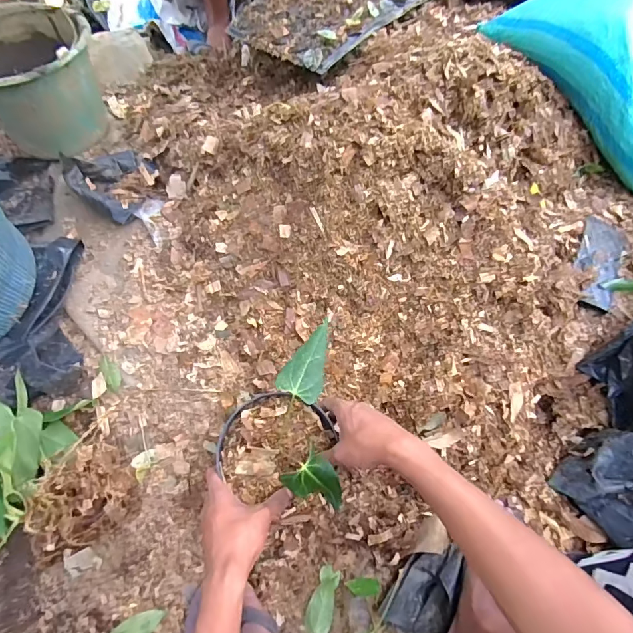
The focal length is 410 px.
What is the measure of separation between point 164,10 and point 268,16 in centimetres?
58.9

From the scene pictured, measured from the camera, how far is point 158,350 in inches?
28.12

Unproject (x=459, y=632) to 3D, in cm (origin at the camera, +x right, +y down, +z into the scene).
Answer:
(19.0, 41.6, 53.9)

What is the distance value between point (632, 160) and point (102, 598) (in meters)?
1.189

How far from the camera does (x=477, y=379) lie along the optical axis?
2.128 ft

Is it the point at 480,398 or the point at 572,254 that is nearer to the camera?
the point at 480,398

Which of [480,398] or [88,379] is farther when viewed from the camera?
[88,379]

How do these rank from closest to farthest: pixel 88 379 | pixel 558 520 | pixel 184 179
pixel 558 520 → pixel 88 379 → pixel 184 179

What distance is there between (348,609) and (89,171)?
0.895m

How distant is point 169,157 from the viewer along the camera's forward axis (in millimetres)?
837

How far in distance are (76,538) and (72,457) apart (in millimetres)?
119

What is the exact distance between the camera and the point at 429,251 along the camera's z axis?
73.3cm

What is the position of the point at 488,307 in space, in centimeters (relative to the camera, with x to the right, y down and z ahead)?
(30.5, -1.6, 72.1)

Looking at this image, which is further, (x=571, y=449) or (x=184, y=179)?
(x=184, y=179)

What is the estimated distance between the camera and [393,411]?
64.6cm

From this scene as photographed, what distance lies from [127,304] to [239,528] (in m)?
0.476

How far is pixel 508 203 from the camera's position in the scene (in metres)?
0.741

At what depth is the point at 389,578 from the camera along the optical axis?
0.616 meters

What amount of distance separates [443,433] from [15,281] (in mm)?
716

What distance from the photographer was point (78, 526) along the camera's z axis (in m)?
0.594

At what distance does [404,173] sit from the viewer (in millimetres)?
713

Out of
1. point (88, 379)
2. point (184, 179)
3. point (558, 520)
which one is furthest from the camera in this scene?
point (184, 179)

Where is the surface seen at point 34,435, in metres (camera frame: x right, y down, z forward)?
(-0.423, 0.179, 0.624)
